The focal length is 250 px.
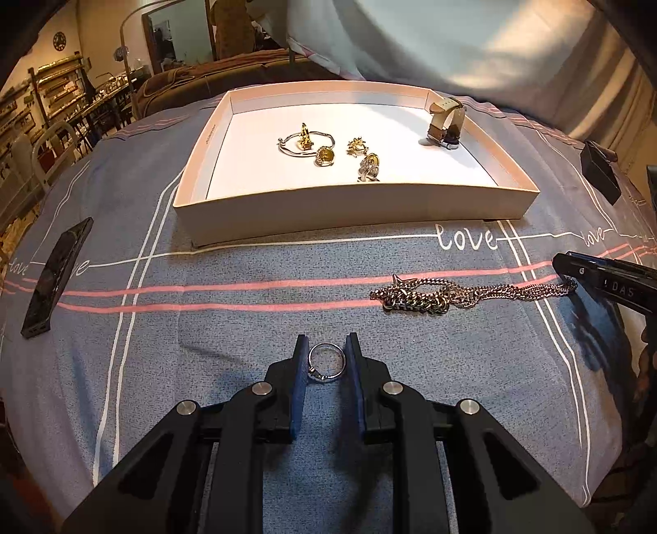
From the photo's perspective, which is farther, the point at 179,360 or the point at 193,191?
the point at 193,191

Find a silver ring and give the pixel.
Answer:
[325, 362]

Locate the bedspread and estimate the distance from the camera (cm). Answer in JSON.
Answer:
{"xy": [205, 329], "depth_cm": 12.9}

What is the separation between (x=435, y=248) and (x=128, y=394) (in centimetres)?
22.3

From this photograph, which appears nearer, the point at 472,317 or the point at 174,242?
the point at 472,317

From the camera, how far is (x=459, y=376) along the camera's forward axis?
116mm

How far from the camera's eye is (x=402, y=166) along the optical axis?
21.2 cm

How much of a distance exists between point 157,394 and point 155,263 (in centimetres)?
9.6

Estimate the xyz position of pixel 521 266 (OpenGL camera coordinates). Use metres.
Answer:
(0.160, 0.008, -0.165)

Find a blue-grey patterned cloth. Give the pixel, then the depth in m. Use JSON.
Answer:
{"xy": [230, 329], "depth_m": 0.130}

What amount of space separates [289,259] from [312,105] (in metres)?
0.264

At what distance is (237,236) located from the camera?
0.161 m

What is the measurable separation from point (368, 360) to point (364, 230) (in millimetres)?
98

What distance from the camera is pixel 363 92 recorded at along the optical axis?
0.285 m

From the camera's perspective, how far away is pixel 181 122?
295mm

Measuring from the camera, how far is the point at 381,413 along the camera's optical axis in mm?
69

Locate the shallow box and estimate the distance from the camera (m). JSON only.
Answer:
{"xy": [353, 214], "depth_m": 0.162}

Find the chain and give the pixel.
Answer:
(452, 296)

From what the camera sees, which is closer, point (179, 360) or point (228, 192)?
point (179, 360)

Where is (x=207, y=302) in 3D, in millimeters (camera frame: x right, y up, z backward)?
(-73, -15, -140)

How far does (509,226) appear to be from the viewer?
18.8cm

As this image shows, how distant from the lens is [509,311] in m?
0.141
